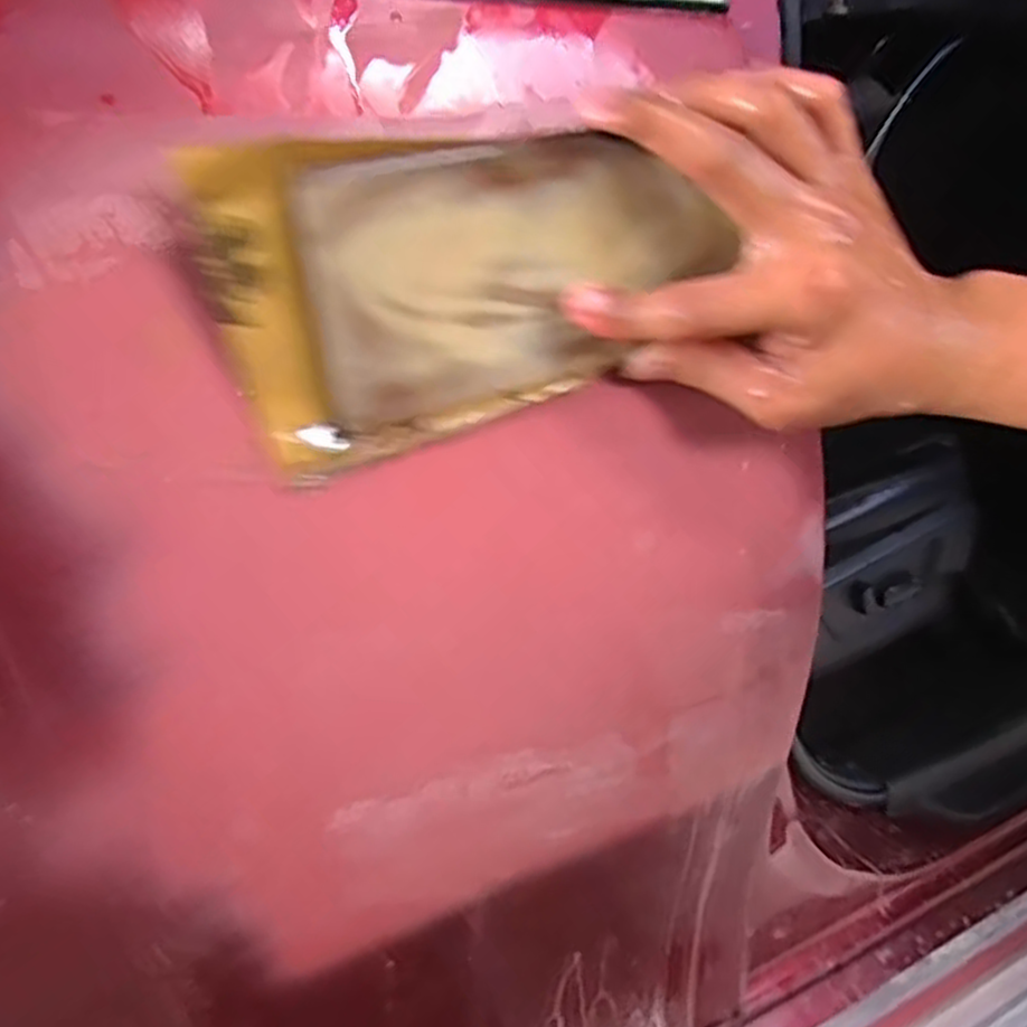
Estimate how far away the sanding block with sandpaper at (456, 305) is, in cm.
29.5
